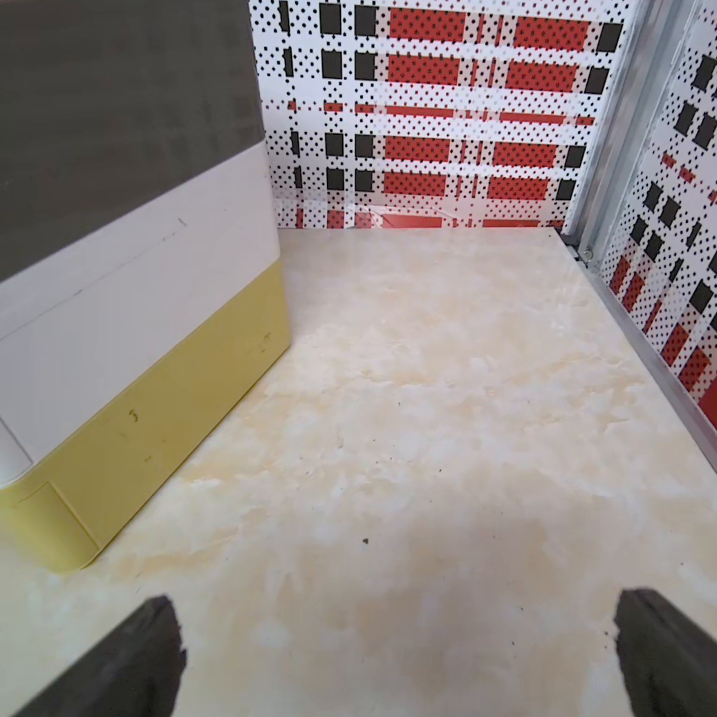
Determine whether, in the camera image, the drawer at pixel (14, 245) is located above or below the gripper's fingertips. above
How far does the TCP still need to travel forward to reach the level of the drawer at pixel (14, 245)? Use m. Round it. 0.10 m
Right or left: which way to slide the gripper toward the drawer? left
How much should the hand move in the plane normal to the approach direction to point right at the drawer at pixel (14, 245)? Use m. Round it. left by 0.13 m / up by 0.05 m
